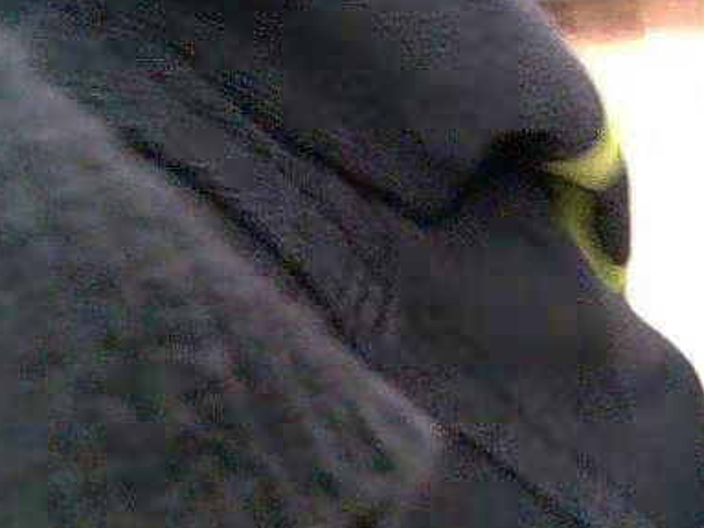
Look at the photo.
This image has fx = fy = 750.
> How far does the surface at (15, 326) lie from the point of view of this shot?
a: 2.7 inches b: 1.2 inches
a
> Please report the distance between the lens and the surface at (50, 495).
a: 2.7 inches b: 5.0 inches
a
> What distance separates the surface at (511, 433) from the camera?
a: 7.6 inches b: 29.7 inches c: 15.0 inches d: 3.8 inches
d
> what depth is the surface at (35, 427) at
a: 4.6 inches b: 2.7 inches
b
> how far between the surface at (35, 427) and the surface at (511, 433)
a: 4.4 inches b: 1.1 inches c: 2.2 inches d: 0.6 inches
c
